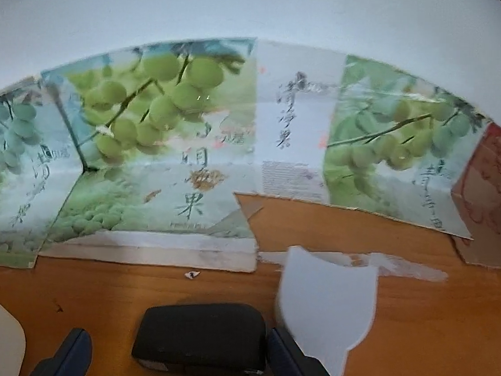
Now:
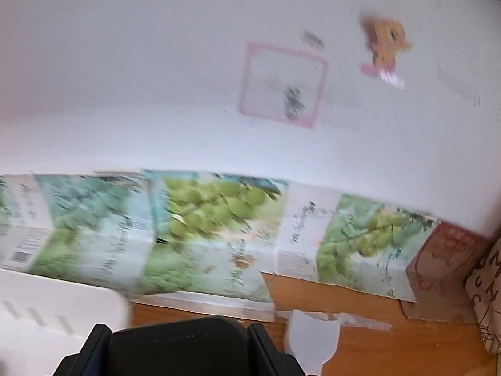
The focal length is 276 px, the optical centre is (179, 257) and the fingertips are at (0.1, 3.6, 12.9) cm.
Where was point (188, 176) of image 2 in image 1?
[99, 63]
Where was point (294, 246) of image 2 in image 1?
[285, 152]
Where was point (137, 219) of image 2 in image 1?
[55, 144]
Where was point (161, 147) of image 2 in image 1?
[54, 35]
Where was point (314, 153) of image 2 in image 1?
out of view
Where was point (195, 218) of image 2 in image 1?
[126, 125]
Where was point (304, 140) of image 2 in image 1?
out of view
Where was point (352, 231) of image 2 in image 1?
[373, 124]
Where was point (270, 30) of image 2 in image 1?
out of view
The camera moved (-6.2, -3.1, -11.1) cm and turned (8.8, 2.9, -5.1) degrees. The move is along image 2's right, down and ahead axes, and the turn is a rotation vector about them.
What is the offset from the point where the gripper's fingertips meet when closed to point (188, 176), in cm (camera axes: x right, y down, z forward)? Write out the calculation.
Same point in image 1: (99, 63)
Lens distortion: too large to triangulate
Depth by eye ≈ 27.9 cm
Right of the camera ≈ 0.9 cm
Down from the camera ≈ -8.4 cm
Offset = (right, down, depth) − fingertips = (0.9, -8.4, 27.9) − (0.1, 3.6, 12.9) = (0.8, -12.0, 15.0) cm
Between the fingers? no
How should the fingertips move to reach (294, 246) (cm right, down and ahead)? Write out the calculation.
Same point in image 1: (285, 152)
Lens distortion: too large to triangulate
Depth by eye ≈ 31.7 cm
Right of the camera ≈ 14.0 cm
Down from the camera ≈ -1.4 cm
Offset = (right, down, depth) − fingertips = (14.0, -1.4, 31.7) − (0.1, 3.6, 12.9) = (13.9, -5.0, 18.8) cm
Between the fingers? no
